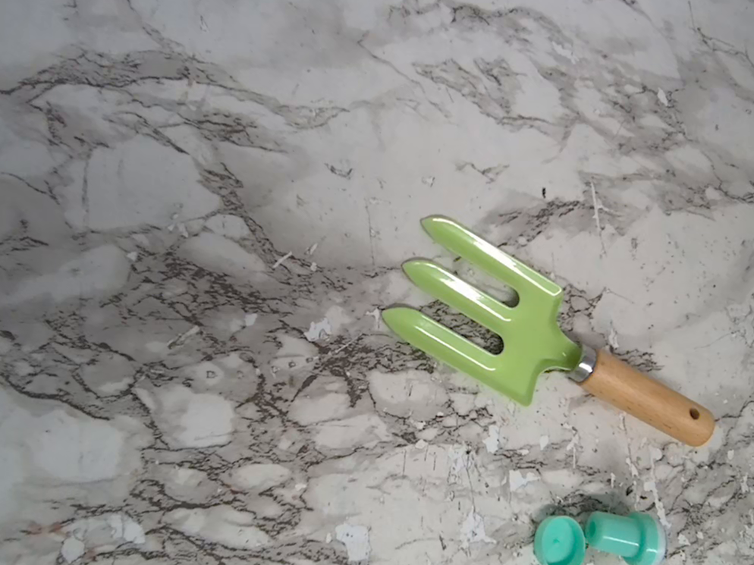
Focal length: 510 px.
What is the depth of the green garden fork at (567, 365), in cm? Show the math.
True span ~ 18.8 cm
Edge pixels: (404, 265), (697, 445)
Span in pixels = sqrt((697 - 404)**2 + (445 - 265)**2) = 344 px
Depth = focal length * true span / span in pixels = 510 * 18.8 / 344 = 27.9 cm
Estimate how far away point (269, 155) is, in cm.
24.5
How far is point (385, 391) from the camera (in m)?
0.245
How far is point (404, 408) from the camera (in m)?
0.247
